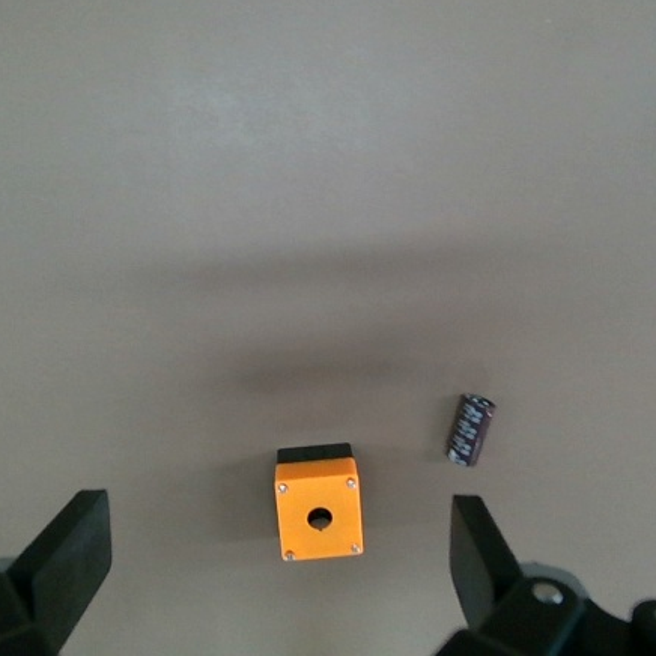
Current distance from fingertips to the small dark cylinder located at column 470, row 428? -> 0.403 m
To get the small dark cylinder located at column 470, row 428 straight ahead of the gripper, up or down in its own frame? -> down
